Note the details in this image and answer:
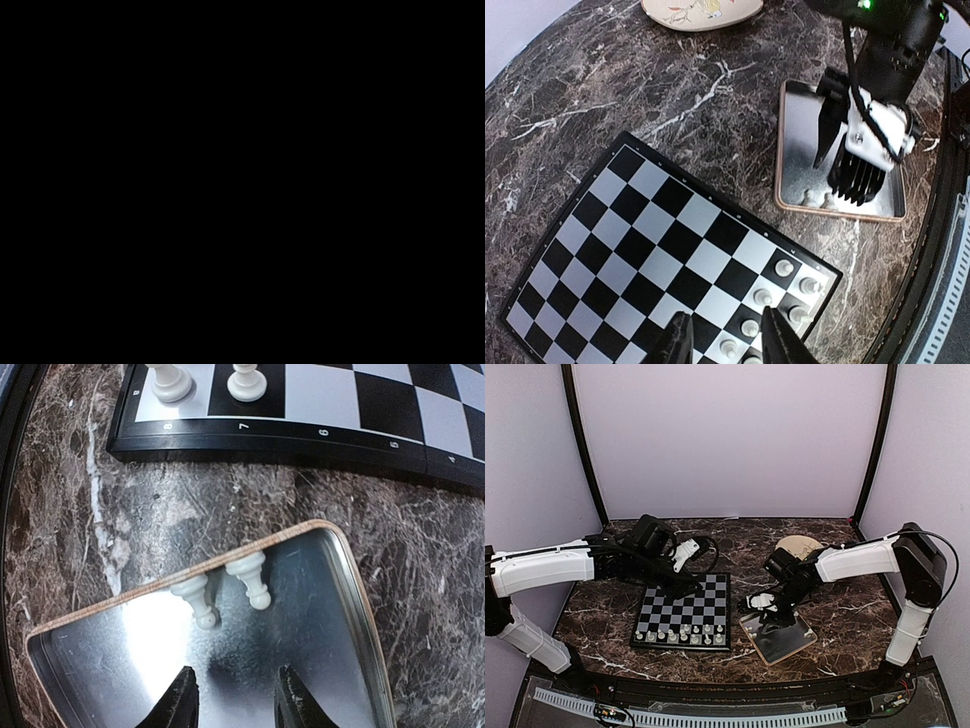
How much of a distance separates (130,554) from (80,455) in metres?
0.065

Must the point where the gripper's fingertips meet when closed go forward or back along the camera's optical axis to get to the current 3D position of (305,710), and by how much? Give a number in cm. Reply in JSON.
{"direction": "back", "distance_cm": 3.1}

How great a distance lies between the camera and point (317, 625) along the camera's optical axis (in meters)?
0.104

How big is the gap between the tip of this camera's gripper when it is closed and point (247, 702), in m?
0.024

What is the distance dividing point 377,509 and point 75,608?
157mm

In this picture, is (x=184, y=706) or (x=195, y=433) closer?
(x=184, y=706)

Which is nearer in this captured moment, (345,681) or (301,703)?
(301,703)

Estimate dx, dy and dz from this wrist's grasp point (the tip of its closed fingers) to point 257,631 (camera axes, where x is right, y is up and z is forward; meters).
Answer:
(0.009, 0.016, 0.013)

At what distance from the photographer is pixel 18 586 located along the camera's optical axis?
0.401 ft

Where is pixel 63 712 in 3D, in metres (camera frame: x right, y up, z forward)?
(-0.101, -0.098, 0.108)

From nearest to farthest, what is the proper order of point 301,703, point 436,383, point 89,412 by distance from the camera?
point 301,703 → point 436,383 → point 89,412

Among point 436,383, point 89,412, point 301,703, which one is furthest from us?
point 89,412

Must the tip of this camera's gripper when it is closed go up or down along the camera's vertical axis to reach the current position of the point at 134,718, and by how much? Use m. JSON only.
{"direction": "down", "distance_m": 0.040}

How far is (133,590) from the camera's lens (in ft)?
0.338

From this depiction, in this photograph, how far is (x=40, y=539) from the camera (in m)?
0.121

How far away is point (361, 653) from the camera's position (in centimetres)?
10.2

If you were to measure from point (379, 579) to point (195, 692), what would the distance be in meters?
0.093

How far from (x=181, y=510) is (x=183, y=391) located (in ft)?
0.172

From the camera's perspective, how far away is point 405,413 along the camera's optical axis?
88 millimetres

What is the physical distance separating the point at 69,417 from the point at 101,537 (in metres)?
0.081

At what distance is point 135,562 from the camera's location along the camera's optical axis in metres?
0.114

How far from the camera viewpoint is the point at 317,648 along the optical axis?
4.10 inches

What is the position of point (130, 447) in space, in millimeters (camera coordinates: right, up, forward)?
(-45, 43, 100)

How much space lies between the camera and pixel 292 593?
0.106 metres

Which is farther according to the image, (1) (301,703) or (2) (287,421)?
(2) (287,421)

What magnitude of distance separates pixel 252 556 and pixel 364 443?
64 mm

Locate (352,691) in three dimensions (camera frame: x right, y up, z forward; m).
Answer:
(0.055, -0.068, 0.101)
